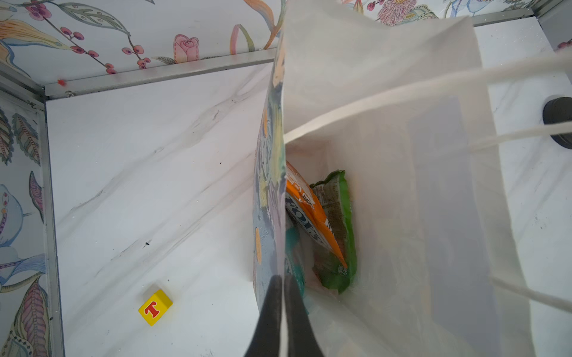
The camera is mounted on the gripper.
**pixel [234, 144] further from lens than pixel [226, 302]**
Yes.

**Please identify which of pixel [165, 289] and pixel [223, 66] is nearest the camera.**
Pixel [165, 289].

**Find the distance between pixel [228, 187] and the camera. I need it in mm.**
346mm.

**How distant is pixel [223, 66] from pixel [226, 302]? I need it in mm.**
400mm.

